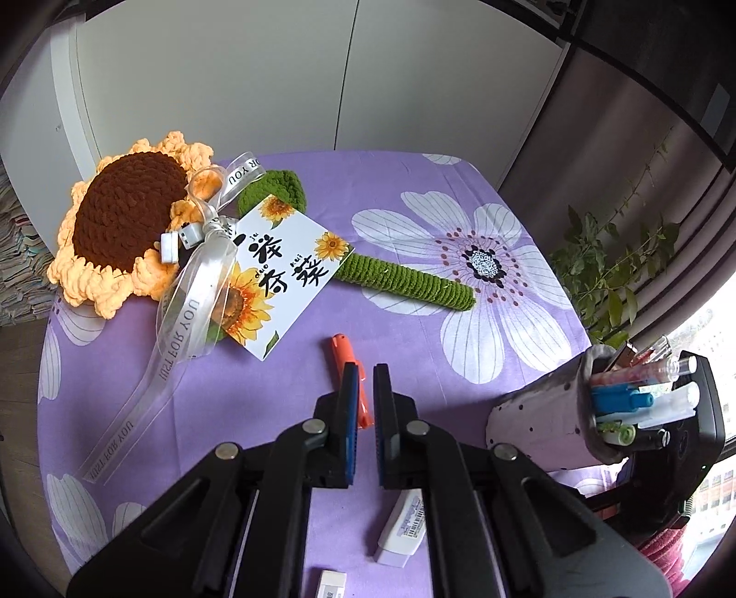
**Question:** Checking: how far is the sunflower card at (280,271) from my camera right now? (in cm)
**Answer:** 19.6 centimetres

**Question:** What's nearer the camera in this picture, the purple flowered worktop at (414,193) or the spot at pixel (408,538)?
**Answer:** the spot at pixel (408,538)

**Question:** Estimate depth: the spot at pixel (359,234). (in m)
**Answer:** 0.266 metres

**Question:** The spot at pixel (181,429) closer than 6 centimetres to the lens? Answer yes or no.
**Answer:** no

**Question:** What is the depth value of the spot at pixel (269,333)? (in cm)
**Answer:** 17.7 centimetres

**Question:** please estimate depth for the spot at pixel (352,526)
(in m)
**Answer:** 0.137 metres

